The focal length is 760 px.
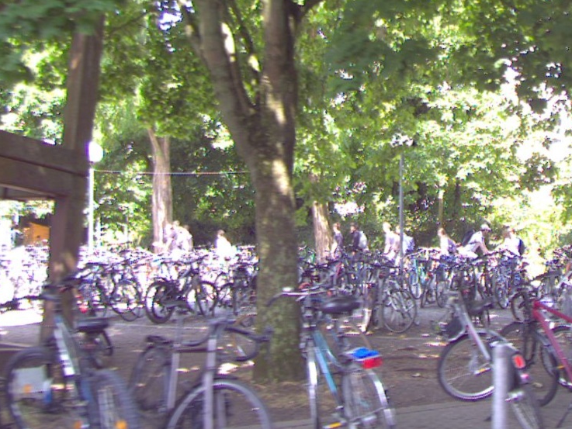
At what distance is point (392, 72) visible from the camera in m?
4.77

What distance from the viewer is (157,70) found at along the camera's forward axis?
38.5ft

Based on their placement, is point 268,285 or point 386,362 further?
point 386,362

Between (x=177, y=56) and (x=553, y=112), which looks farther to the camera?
(x=553, y=112)

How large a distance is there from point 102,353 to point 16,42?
5.39m

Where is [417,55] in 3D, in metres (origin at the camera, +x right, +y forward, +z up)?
(0.84, 4.80, 0.97)

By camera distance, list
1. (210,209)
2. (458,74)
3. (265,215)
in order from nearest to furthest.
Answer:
(265,215)
(458,74)
(210,209)

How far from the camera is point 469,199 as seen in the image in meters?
33.0

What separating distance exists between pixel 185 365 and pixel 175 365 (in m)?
0.11

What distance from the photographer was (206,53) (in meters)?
7.14

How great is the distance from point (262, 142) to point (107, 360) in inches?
137

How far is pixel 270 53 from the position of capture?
7279mm

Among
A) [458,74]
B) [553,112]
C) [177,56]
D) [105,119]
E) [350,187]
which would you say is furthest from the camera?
[350,187]

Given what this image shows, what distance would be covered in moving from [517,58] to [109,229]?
3869cm

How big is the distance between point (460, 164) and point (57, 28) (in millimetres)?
21407

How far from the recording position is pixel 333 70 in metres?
4.88

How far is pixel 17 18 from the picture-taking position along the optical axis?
474 cm

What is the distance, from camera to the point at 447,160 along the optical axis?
2598 cm

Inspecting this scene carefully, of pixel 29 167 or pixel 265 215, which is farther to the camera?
pixel 29 167

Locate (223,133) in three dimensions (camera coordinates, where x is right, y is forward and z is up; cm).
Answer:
(-57, 735, 74)

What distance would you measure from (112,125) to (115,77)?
20.1 meters

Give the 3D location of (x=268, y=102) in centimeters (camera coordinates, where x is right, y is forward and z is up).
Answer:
(-15, 745, 103)

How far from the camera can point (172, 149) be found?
109 feet
